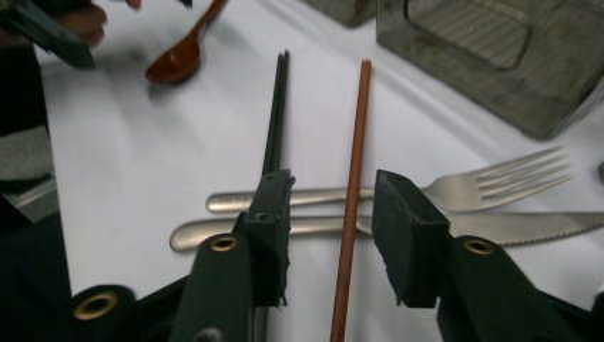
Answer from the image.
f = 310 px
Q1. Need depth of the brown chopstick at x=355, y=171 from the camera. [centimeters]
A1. The brown chopstick at x=355, y=171 has a depth from the camera of 17.8 cm.

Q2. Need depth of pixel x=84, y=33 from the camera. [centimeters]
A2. Pixel x=84, y=33 has a depth from the camera of 25.5 cm.

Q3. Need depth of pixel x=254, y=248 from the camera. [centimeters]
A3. Pixel x=254, y=248 has a depth from the camera of 7.3 cm.

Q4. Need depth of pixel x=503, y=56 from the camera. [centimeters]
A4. Pixel x=503, y=56 has a depth from the camera of 16.7 cm.

